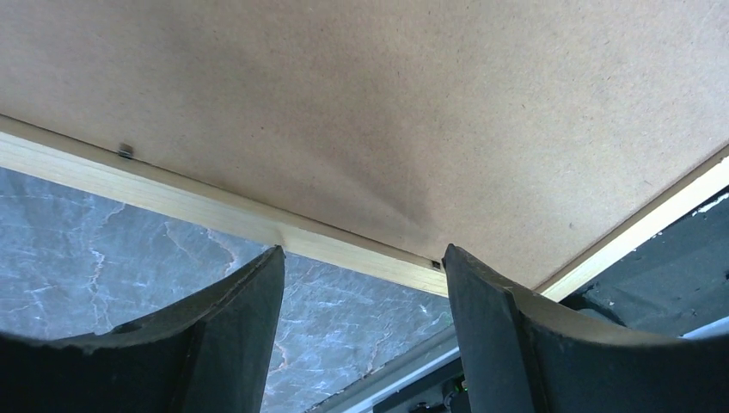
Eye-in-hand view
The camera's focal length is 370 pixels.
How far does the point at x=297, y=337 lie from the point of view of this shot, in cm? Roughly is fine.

About 23 centimeters.

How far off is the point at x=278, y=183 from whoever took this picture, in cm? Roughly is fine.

Roughly 14 centimeters.

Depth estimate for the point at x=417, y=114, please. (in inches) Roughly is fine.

The depth is 5 inches.

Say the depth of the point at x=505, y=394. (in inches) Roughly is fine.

3 inches.

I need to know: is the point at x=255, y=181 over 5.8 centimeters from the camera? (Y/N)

Y

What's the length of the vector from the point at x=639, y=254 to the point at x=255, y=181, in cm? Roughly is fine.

Straight line: 20 centimeters.

